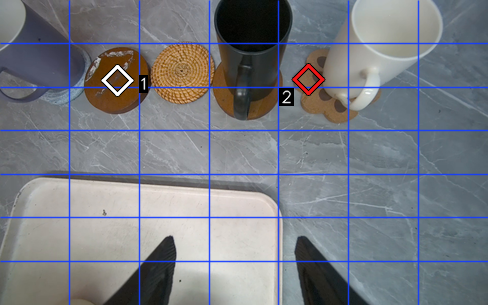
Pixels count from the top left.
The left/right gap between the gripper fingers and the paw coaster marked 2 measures 11 cm to the right.
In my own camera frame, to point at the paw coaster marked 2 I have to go up.
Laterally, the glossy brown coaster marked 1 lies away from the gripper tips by 20 cm to the left.
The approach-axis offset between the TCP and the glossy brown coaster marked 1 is 23 cm.
